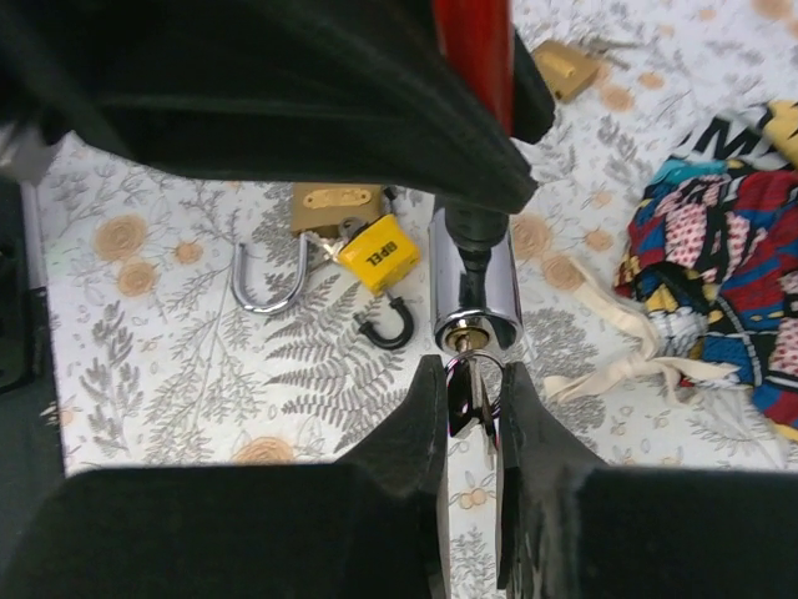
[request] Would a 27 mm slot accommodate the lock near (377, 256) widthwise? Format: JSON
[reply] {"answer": false}
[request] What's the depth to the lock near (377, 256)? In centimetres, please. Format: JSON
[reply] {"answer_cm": 36.5}
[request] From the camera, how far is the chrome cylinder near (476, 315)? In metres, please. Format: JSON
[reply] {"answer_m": 0.148}
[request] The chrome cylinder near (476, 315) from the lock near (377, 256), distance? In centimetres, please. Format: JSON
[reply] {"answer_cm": 23.0}
